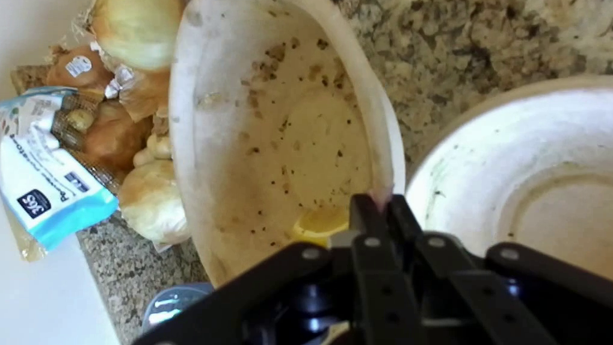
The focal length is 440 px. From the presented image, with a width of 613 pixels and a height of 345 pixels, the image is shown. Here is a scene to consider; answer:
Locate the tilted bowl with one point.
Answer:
(328, 152)

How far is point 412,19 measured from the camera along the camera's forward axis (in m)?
0.31

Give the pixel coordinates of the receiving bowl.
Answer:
[586,213]

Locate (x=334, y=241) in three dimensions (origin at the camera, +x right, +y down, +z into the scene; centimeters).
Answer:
(0.9, 2.2, 14.0)

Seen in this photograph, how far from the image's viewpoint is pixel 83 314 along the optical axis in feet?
1.70

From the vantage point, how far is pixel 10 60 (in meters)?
0.55

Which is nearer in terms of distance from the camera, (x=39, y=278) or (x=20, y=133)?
(x=20, y=133)

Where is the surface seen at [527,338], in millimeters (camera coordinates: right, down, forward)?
(40, 30, 79)

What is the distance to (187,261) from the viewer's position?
58.2 cm

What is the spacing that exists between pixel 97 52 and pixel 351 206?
0.47m

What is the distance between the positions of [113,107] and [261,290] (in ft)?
1.52

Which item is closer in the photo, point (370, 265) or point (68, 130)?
point (370, 265)

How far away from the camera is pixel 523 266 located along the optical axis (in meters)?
0.12

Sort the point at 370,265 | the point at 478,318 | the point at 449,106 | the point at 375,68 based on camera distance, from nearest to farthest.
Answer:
the point at 478,318
the point at 370,265
the point at 449,106
the point at 375,68

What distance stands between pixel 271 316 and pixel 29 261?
0.50 metres

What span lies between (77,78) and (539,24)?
0.46 meters

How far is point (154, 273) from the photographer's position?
1.866ft

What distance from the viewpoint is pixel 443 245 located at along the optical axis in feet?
0.41

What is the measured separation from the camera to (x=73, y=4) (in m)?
0.62
